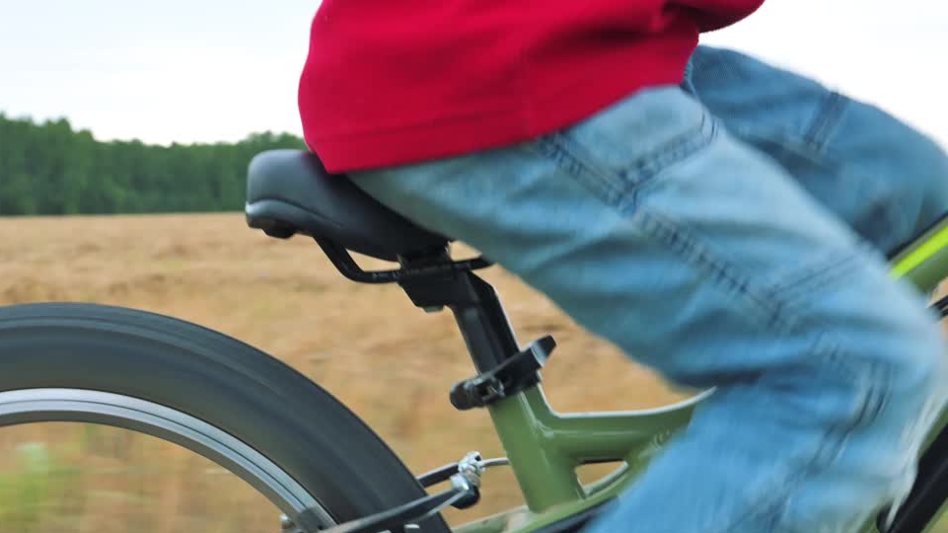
What distance separates the seat post from the camera? I need it in inches. Number only. 45.4
distance from camera to the black bicycle seat? I need it in inches. Number only. 43.5
